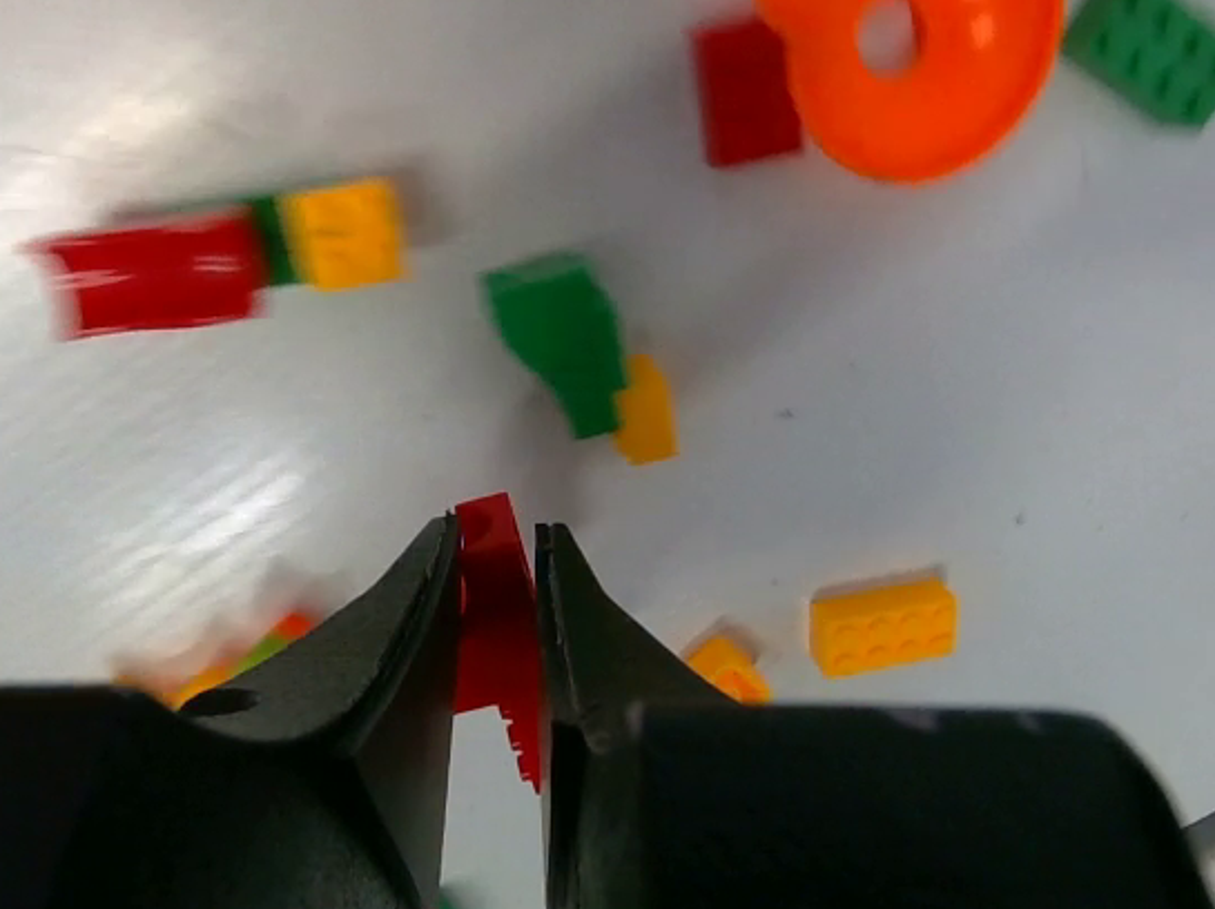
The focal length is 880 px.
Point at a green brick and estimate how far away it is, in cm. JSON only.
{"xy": [1140, 36], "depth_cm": 15.4}
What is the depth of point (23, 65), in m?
0.140
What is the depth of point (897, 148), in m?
0.148
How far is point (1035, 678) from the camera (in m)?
0.223
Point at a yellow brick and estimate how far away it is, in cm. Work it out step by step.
Location: (897, 624)
Opposite edges: (809, 641), (956, 614)
Size in pixels = sqrt((956 - 809)^2 + (641 - 614)^2) = 149 px
Actual size: about 3.3 cm
Distance = focal length * actual size / size in pixels = 880 * 3.3 / 149 = 19.5 cm
